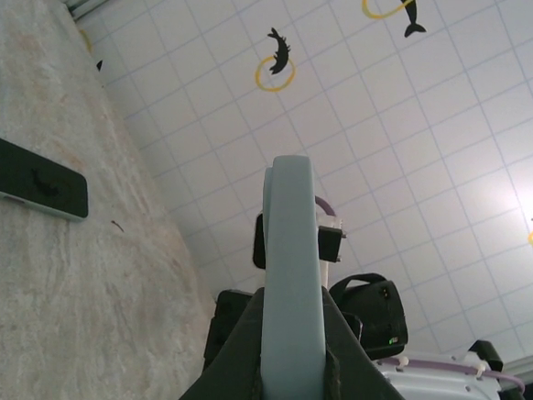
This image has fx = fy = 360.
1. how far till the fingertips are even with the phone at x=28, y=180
29.5 cm
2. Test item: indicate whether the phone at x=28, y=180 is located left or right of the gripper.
Left
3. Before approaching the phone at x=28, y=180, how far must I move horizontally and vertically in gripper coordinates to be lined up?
Left: 30.1 cm, down: 11.5 cm
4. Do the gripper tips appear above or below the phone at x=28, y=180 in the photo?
Below
